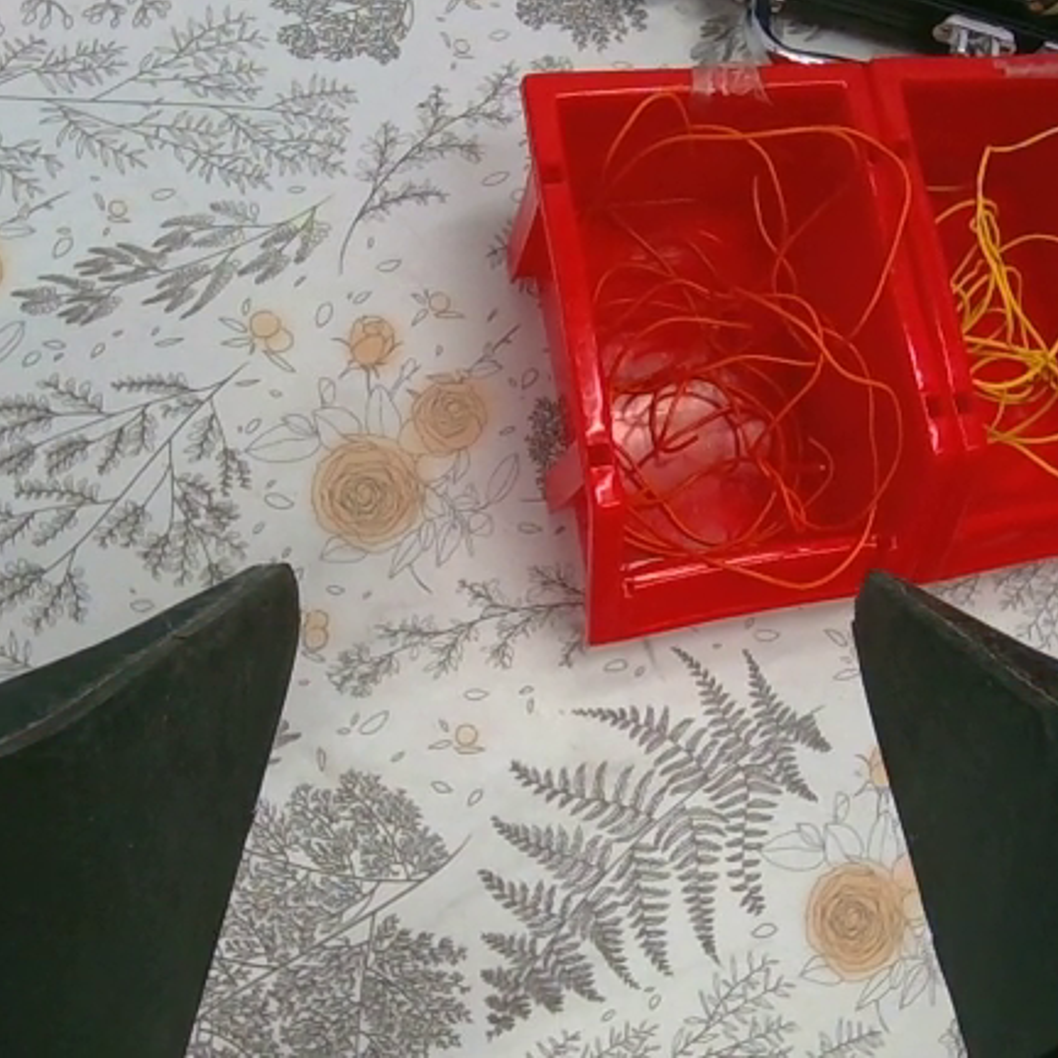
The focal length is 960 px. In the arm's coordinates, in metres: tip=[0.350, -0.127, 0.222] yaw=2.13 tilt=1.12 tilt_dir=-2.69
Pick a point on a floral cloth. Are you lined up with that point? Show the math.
Floral cloth: pixel (172, 145)
Where the gripper would land if lowered vertically: (465, 656)
Error right in the picture: about -0.114 m
Error up in the picture: about 0.185 m
Picture right, in the arm's axes = (cos(yaw), sin(yaw)) = (cos(2.13), sin(2.13)) = (-0.531, 0.848)
Picture up, in the arm's axes = (-sin(yaw), cos(yaw)) = (-0.848, -0.531)
Move = error right * picture right + error up * picture up = -0.114 * (-0.531, 0.848) + 0.185 * (-0.848, -0.531) = (-0.096, -0.195) m
Goal = tip + move = (0.350, -0.127) + (-0.096, -0.195) = (0.254, -0.322) m
Length of the move = sqrt((-0.096)^2 + (-0.195)^2) = 0.217 m
Lined up (within 0.02 m)? 0.217 >= 0.02, so no
